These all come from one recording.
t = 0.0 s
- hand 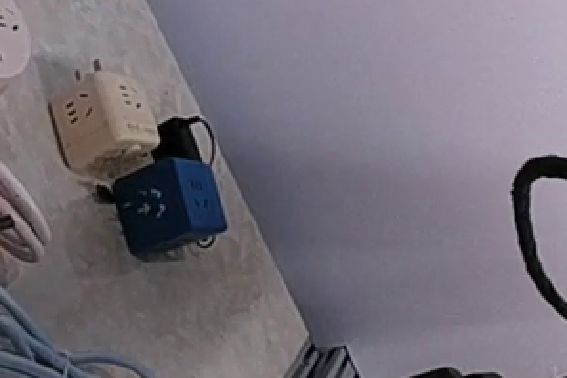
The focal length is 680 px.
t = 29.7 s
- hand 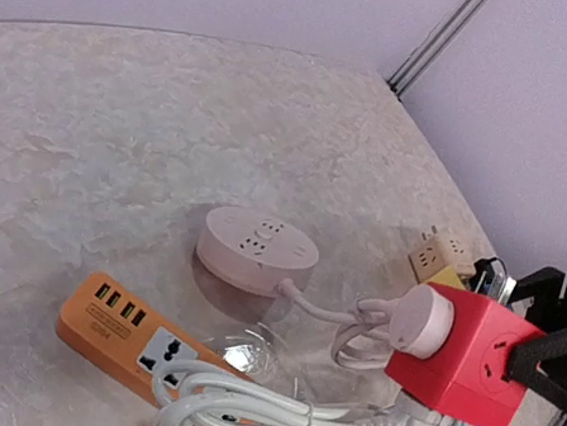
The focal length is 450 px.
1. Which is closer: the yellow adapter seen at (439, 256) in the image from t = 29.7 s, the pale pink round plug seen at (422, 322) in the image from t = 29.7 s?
the pale pink round plug
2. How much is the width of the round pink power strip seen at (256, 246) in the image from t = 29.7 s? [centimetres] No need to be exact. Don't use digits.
ten centimetres
